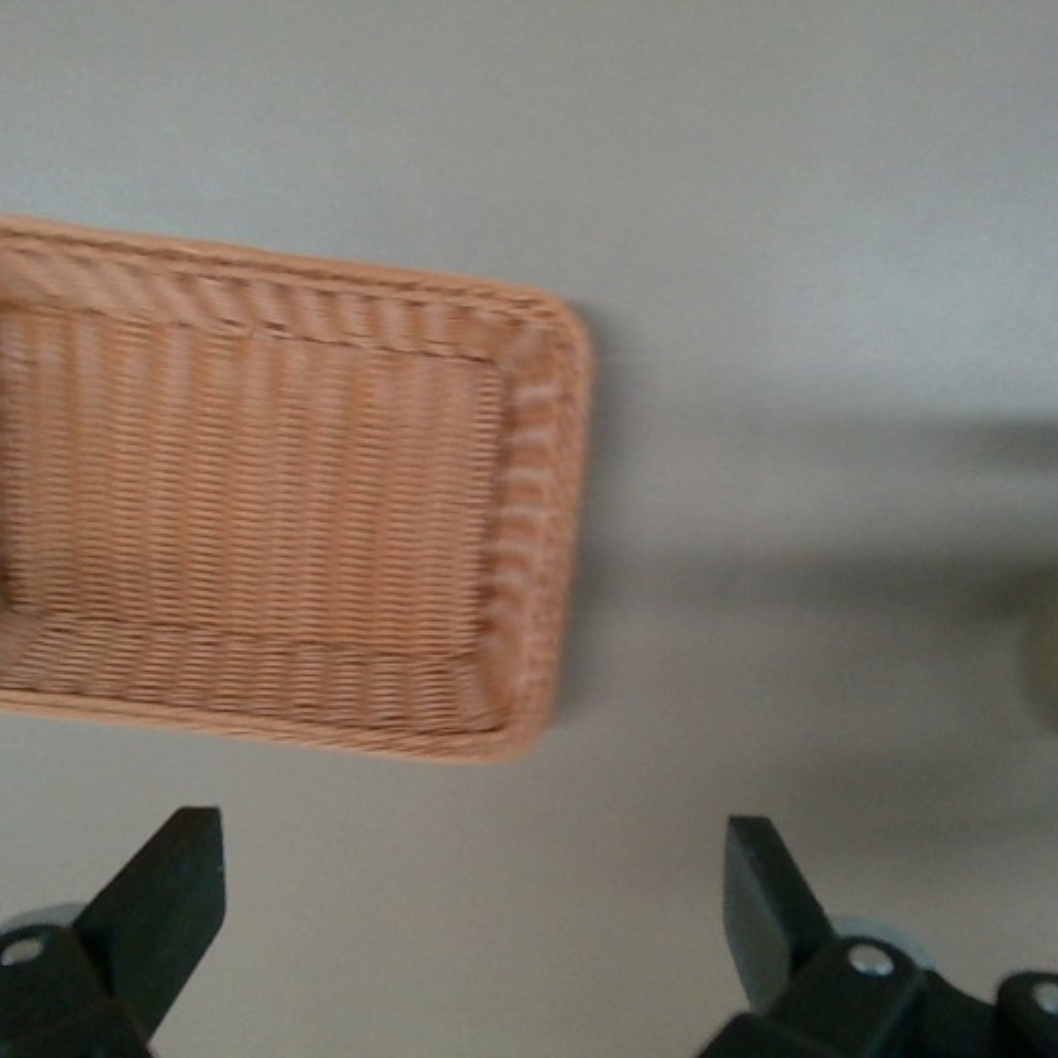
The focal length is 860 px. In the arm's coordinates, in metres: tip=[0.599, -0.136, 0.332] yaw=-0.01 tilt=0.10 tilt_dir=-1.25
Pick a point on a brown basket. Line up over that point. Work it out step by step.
Brown basket: at (201, 486)
Spot straight below the gripper: (492, 546)
Gap right in the image ≈ -0.161 m
Gap up in the image ≈ 0.038 m
Image right, in the arm's axes = (cos(yaw), sin(yaw)) = (cos(-0.01), sin(-0.01)) = (1.000, -0.010)
Image up, in the arm's axes = (-sin(yaw), cos(yaw)) = (0.010, 1.000)
Move = gap right · image right + gap up · image up = -0.161 · (1.000, -0.010) + 0.038 · (0.010, 1.000) = (-0.161, 0.040) m
Goal = tip + move = (0.599, -0.136) + (-0.161, 0.040) = (0.438, -0.096) m
Distance to move = √((-0.161)² + 0.040²) = 0.166 m
Lined up already (within 0.02 m)? 0.166 ≥ 0.02, so no
